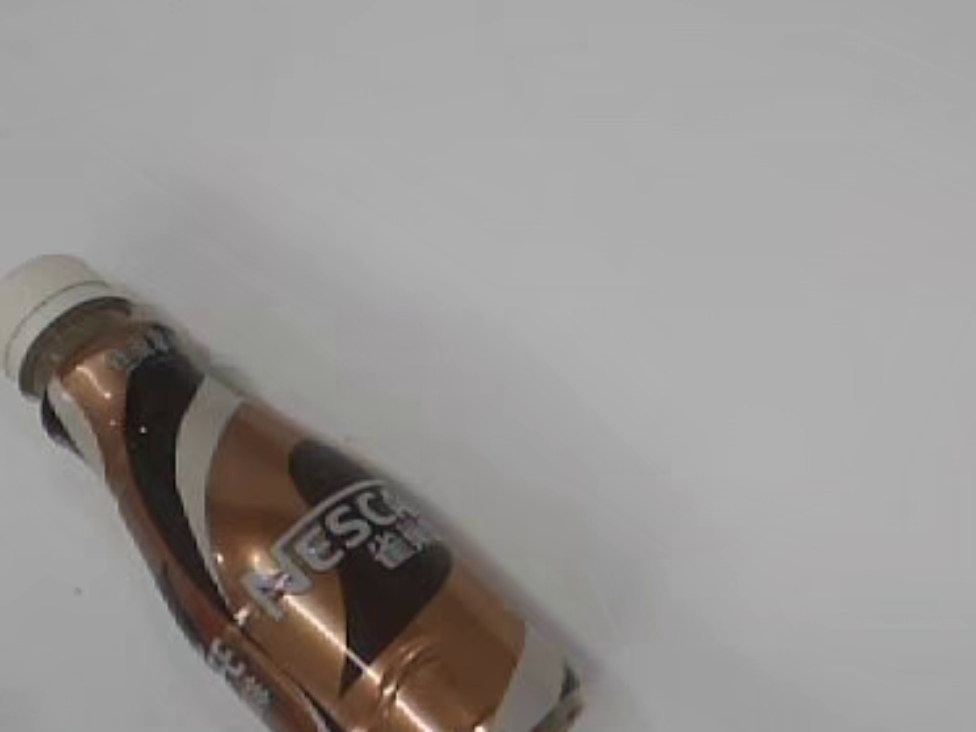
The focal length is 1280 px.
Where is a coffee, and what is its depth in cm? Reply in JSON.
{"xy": [308, 589], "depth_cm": 26.7}
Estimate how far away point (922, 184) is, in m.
0.32
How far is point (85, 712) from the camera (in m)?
0.33
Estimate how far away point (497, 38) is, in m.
0.33
